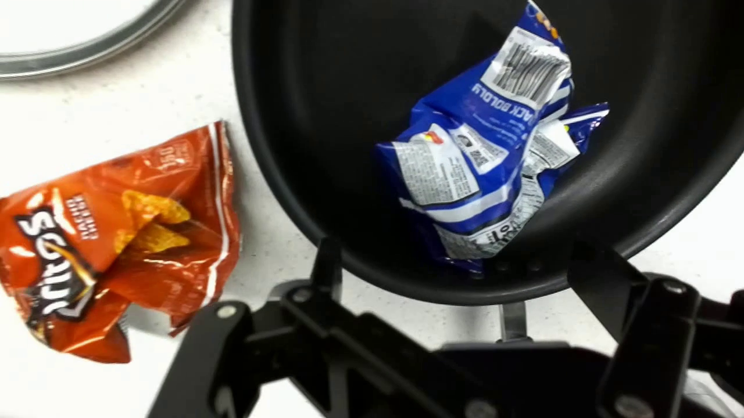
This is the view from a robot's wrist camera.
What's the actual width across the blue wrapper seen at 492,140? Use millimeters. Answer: ~121mm
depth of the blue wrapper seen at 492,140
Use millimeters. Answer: ~235mm
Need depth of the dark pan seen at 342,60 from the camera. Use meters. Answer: ~0.237m
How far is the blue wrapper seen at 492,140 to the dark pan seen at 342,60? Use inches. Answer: ~3.7in
